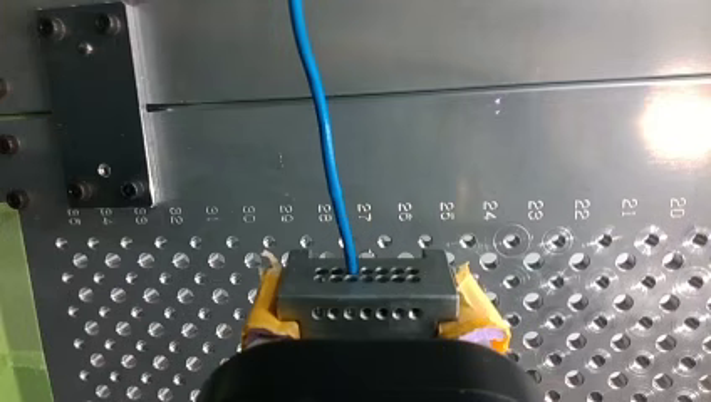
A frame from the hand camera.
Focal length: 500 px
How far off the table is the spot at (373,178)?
Around 0.0 cm.

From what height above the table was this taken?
Around 23.9 cm.

